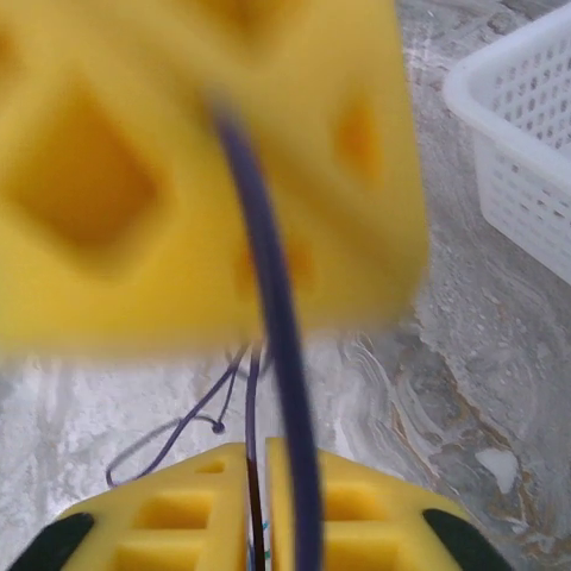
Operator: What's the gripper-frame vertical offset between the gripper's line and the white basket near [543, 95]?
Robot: up: 56 millimetres
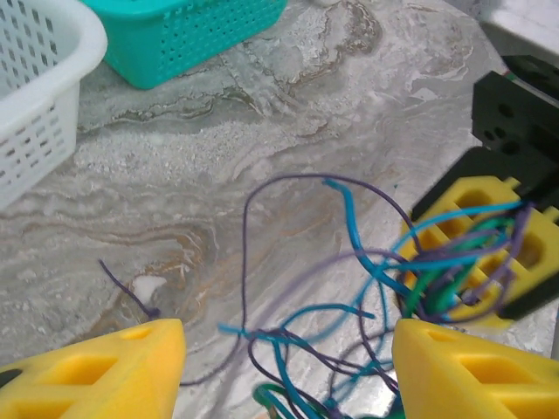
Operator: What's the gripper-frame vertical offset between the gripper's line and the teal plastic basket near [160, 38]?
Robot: up: 78 millimetres
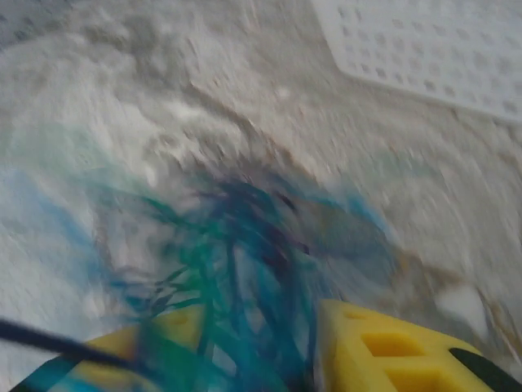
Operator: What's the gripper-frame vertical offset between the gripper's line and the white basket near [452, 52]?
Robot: up: 70 millimetres
